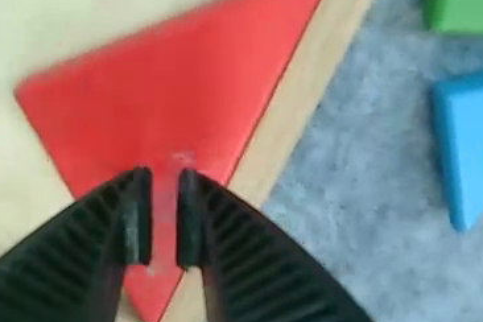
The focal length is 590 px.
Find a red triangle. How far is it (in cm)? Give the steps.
Location: (176, 77)
Opposite edges: (71, 59), (246, 146)
Size in the image = sqrt((246 - 71)^2 + (146 - 59)^2) = 195 px
True size: about 4.0 cm
Distance from the camera = focal length * true size / size in the image = 590 * 4.0 / 195 = 12.1 cm
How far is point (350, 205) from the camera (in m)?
0.139
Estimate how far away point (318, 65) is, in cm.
11.7
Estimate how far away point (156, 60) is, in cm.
11.7
